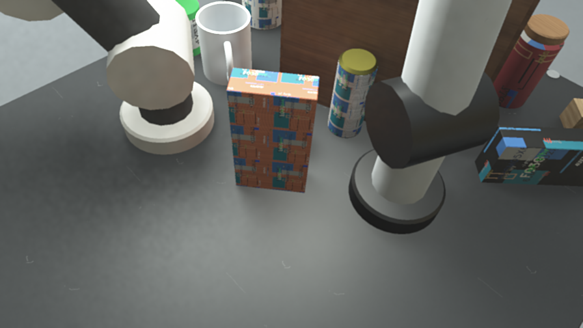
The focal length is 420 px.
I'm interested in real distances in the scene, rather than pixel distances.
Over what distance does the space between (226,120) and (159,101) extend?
5.39 inches

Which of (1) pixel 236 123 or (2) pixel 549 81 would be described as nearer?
(1) pixel 236 123

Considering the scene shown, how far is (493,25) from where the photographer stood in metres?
0.354

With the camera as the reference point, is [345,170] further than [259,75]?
Yes

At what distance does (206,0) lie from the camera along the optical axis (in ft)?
6.933

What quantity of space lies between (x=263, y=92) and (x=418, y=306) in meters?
0.309

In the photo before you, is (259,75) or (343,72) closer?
(259,75)

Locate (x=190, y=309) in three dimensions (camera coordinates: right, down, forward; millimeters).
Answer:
(-116, 167, 487)

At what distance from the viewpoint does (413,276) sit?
1.719ft

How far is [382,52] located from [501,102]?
0.265 m

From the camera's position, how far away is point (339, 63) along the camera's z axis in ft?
1.845

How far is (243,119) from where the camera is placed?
483 millimetres

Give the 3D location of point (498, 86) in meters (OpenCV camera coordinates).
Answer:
(0.338, -0.126, 0.693)

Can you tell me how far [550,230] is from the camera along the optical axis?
1.881 feet

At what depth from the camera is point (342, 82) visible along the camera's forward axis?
572 mm

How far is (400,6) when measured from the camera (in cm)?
51.4

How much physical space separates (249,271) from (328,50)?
0.327 metres
